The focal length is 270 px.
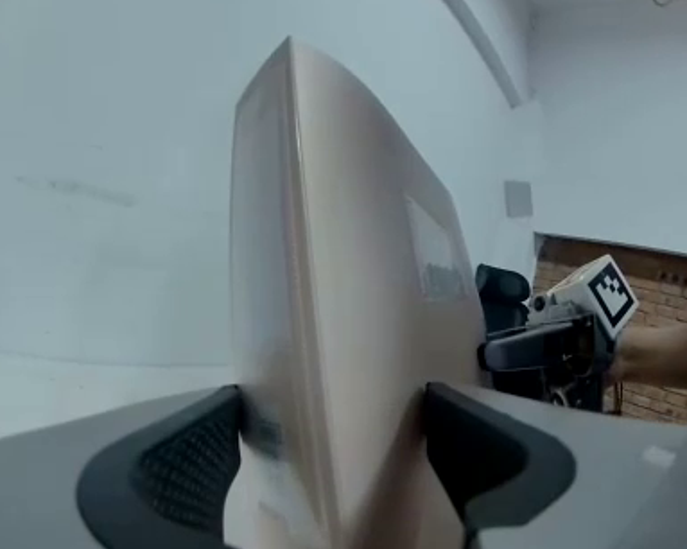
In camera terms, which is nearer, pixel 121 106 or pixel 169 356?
pixel 121 106

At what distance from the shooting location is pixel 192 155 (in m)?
0.404

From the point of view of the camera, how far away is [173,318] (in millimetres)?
447

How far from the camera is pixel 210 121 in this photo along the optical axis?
1.333 ft

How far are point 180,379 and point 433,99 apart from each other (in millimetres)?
1057

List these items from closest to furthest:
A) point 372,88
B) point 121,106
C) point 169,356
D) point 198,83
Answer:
point 121,106 → point 198,83 → point 169,356 → point 372,88

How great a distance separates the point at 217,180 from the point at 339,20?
0.507m

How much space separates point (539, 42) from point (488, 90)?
3.397 feet

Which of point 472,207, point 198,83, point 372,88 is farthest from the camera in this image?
point 472,207

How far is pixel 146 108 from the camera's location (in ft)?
1.092

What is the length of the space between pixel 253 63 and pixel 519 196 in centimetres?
144.8

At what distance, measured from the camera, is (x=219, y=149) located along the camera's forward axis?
1.415ft

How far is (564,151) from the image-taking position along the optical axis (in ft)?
4.059

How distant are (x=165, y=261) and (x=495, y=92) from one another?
1.593 m

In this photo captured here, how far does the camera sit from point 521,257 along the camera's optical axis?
1376 millimetres

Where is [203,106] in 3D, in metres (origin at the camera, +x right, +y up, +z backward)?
(-0.246, 0.292, -0.391)

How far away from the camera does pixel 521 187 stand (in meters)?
1.266

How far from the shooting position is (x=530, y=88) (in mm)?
1353

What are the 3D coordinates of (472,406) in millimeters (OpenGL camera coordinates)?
(35, -36, -67)

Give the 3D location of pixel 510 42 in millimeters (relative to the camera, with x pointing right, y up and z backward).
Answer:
(957, 1297, -1075)

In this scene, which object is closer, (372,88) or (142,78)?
(142,78)

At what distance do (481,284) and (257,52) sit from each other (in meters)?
1.243

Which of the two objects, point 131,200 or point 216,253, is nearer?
point 131,200
